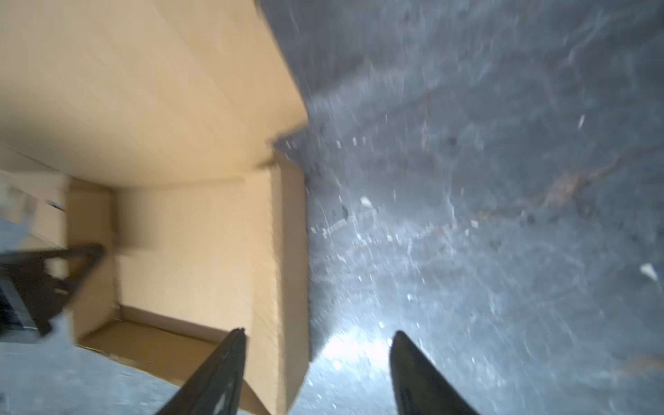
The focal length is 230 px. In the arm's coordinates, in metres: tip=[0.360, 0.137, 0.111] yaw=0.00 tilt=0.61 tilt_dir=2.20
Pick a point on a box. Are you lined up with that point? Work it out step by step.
Box: pixel (150, 98)
Where the gripper would land if lowered straight down: (362, 276)
Offset right in the picture ≈ -0.087 m
Offset up in the picture ≈ 0.104 m
Picture right, in the arm's axes = (cos(yaw), sin(yaw)) = (cos(0.00), sin(0.00)) = (1.000, 0.000)
Picture up, in the arm's axes = (-sin(yaw), cos(yaw)) = (0.000, 1.000)
Move = offset right · picture right + offset up · picture up = -0.087 · (1.000, 0.000) + 0.104 · (0.000, 1.000) = (-0.087, 0.104) m
Target = tip + move = (0.360, 0.137) + (-0.087, 0.104) = (0.273, 0.241) m
Distance to move = √((-0.087)² + 0.104²) = 0.136 m
Lined up (within 0.02 m)? 0.136 ≥ 0.02, so no
